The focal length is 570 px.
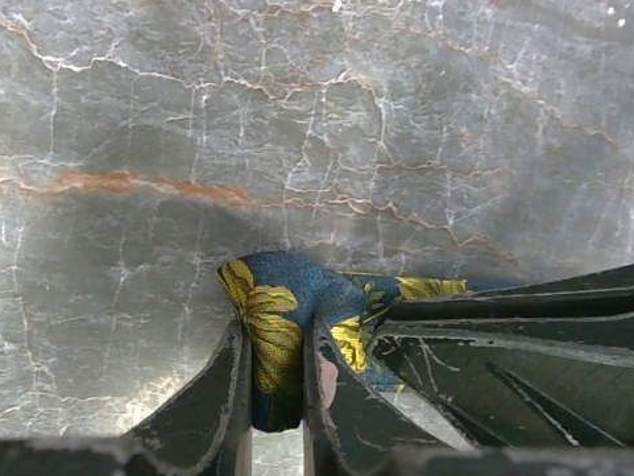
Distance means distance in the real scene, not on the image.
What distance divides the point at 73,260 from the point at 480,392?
11.6 centimetres

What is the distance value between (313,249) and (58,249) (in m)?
0.075

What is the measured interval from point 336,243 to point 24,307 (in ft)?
0.307

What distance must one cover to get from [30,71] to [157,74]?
3.1cm

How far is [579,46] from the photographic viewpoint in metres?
0.217

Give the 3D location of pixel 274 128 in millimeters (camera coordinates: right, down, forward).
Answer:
(-13, -32, 169)

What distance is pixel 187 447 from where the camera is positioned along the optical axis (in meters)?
0.071

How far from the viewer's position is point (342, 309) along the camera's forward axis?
15.8cm

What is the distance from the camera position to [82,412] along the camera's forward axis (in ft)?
0.512

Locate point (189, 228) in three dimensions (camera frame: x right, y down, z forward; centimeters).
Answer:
(-3.7, -0.3, 16.2)

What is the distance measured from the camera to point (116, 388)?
0.159 meters

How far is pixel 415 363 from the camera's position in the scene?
166mm

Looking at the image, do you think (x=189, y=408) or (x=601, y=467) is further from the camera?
(x=189, y=408)

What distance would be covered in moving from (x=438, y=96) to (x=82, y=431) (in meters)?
0.152

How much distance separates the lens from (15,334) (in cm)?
14.6

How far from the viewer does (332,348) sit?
120mm

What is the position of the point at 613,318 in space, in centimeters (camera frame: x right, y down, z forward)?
(6.9, 1.9, 13.6)

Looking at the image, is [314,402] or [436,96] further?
[436,96]

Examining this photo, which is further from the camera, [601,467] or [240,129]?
[240,129]

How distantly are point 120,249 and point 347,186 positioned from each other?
72 millimetres

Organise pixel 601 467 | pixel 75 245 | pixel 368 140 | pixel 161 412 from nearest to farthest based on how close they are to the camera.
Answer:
pixel 601 467 < pixel 161 412 < pixel 75 245 < pixel 368 140

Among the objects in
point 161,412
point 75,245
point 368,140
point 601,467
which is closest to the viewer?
point 601,467

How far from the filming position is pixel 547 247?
226mm
